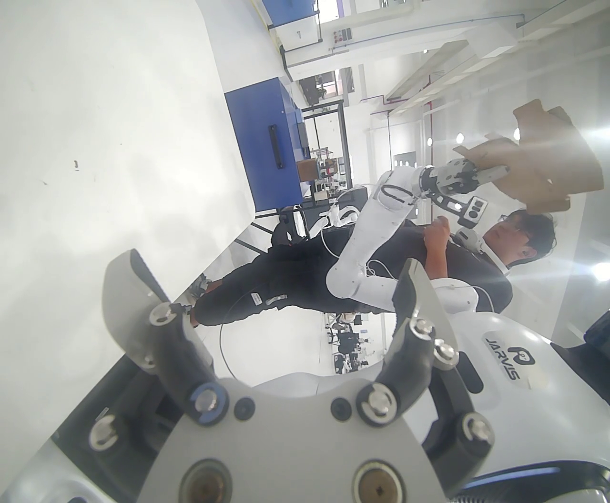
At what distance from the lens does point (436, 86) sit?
217.97 inches

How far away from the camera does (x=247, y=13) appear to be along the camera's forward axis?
3291mm

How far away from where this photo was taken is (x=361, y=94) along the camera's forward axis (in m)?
6.445

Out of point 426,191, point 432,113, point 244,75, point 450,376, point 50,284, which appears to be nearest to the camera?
point 450,376

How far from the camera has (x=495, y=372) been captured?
0.302 metres

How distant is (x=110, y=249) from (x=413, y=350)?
1.045 feet

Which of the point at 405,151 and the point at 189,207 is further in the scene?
the point at 405,151

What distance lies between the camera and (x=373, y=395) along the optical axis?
0.197 feet

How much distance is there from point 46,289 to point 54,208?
0.078 m

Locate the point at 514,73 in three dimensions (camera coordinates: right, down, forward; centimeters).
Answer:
(433.8, -353.7, 399.9)

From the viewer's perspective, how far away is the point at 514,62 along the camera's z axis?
3.962 meters

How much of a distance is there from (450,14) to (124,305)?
698.8cm

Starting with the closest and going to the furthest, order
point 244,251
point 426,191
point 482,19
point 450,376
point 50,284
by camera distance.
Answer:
point 450,376 < point 50,284 < point 426,191 < point 244,251 < point 482,19

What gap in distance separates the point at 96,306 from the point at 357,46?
669.1 cm

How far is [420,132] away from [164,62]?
811.1cm

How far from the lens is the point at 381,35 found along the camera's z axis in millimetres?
4608

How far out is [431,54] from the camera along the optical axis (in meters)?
5.300

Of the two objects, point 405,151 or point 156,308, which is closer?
point 156,308

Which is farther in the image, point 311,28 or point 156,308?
point 311,28

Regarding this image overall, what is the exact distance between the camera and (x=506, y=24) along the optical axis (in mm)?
3732

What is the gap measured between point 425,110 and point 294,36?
4285 mm

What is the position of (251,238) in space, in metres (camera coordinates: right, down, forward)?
(-0.476, -0.146, 2.483)

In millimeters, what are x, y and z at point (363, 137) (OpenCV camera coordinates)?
(2057, -3455, 6802)
